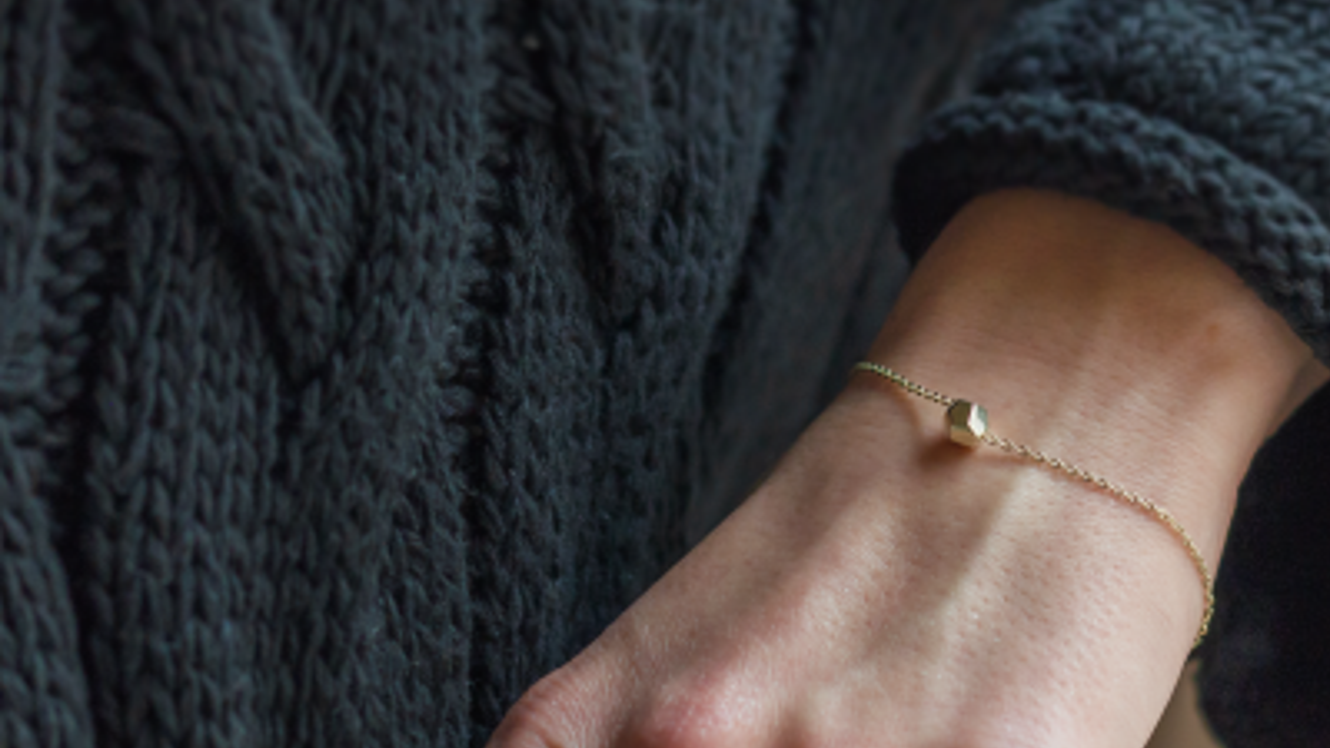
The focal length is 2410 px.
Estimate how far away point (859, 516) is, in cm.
33.0
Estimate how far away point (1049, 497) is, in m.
0.332
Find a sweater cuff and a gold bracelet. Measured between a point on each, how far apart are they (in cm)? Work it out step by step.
Sweater cuff: at (1328, 493), depth ≈ 36.7 cm
Gold bracelet: at (982, 437), depth ≈ 33.7 cm
Offset in the image plane ≈ 5.5 cm
Depth offset = 36.7 - 33.7 = 3.0 cm
Total distance = √(offset in the image plane² + depth offset²) = √(5.5² + 3.0²) = 6.3 cm
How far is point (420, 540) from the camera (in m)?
0.322
